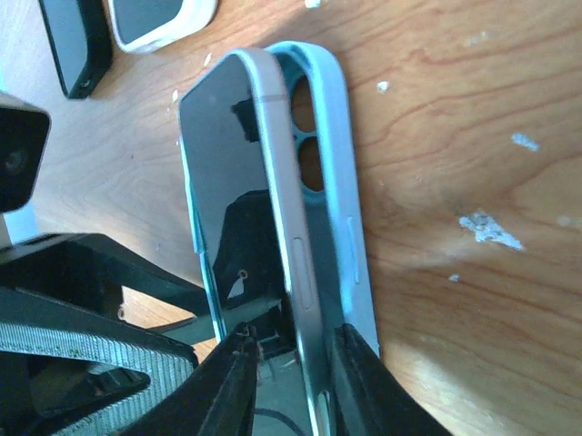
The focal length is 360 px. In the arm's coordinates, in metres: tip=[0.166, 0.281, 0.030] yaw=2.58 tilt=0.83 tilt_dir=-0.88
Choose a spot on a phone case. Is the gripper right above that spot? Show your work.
Phone case: at (334, 217)
Going straight down, the gripper lands at: (296, 337)
Gap right in the picture ≈ 0.004 m
Gap up in the picture ≈ 0.032 m
Picture right, in the arm's axes = (cos(yaw), sin(yaw)) = (cos(2.58), sin(2.58)) = (-0.846, 0.533)
Picture up, in the arm's axes = (-sin(yaw), cos(yaw)) = (-0.533, -0.846)
Move = gap right · picture right + gap up · picture up = 0.004 · (-0.846, 0.533) + 0.032 · (-0.533, -0.846) = (-0.020, -0.025) m
New position = tip + move = (0.166, 0.281) + (-0.020, -0.025) = (0.146, 0.256) m
Distance to move = √((-0.020)² + (-0.025)²) = 0.032 m
Lined up (within 0.02 m)? 0.032 ≥ 0.02, so no
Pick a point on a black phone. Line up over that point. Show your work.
Black phone: at (75, 23)
Going straight down, the gripper lands at: (296, 337)
Gap right in the picture ≈ -0.177 m
Gap up in the picture ≈ 0.113 m
Picture right, in the arm's axes = (cos(yaw), sin(yaw)) = (cos(2.58), sin(2.58)) = (-0.846, 0.533)
Picture up, in the arm's axes = (-sin(yaw), cos(yaw)) = (-0.533, -0.846)
Move = gap right · picture right + gap up · picture up = -0.177 · (-0.846, 0.533) + 0.113 · (-0.533, -0.846) = (0.090, -0.190) m
New position = tip + move = (0.166, 0.281) + (0.090, -0.190) = (0.256, 0.091) m
Distance to move = √(0.090² + (-0.190)²) = 0.210 m
Lined up before the move (within 0.02 m)? 0.210 ≥ 0.02, so no
